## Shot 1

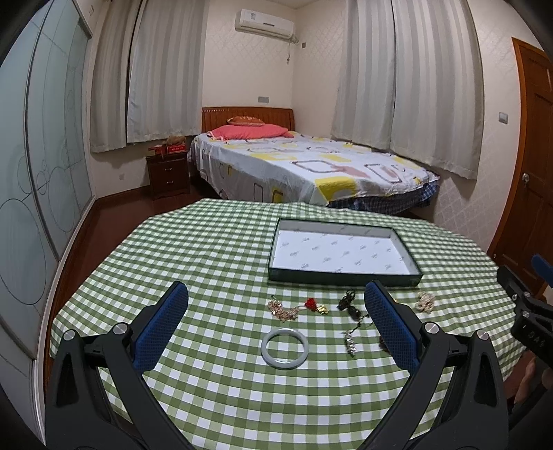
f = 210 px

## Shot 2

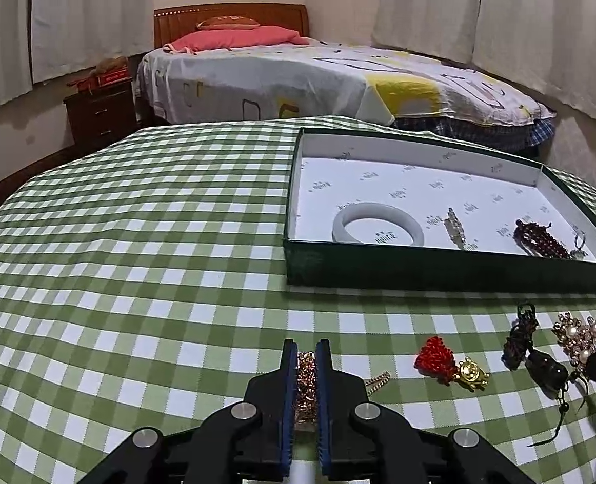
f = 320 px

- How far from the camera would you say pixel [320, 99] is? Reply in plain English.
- Estimated at 61.2 centimeters.
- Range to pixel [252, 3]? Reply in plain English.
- The depth is 206.0 centimeters.
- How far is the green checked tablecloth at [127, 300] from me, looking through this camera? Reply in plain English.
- Roughly 18.2 centimeters from the viewpoint.
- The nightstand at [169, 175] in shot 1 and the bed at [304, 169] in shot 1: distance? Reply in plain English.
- Close to 168.9 centimeters.
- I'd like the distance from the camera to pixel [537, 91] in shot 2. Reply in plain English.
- I'd say 114.5 centimeters.
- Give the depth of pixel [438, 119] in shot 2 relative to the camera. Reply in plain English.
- It's about 63.9 centimeters away.
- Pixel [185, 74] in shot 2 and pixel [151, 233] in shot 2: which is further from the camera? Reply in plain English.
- The more distant is pixel [185, 74] in shot 2.
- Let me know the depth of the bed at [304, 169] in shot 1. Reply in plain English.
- Roughly 93.4 centimeters.
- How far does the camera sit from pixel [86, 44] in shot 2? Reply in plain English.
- Roughly 147.5 centimeters from the viewpoint.
